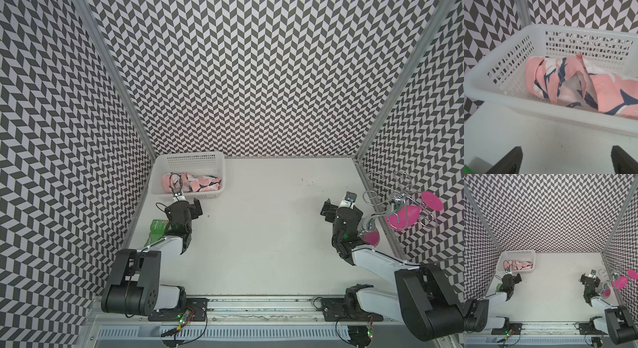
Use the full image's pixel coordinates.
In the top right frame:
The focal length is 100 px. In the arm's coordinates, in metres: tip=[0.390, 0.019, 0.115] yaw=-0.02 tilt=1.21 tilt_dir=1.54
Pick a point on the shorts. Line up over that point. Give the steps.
Shorts: pixel (602, 93)
Where the gripper would land: (557, 164)
Gap right in the picture ≈ 0.068 m
Gap up in the picture ≈ 0.070 m
Picture right, in the arm's axes = (cos(yaw), sin(yaw)) = (cos(-0.02), sin(-0.02)) = (1.000, -0.020)
Picture up, in the arm's axes = (-sin(yaw), cos(yaw)) = (0.020, 1.000)
Move = gap right × picture right + gap up × picture up = 0.068 × (1.000, -0.020) + 0.070 × (0.020, 1.000) = (0.069, 0.069) m
New position = tip + move = (0.390, 0.019) + (0.069, 0.069) = (0.459, 0.088) m
Distance to move = √(0.069² + 0.069²) = 0.098 m
Lined up already (within 0.02 m)? 0.098 ≥ 0.02, so no
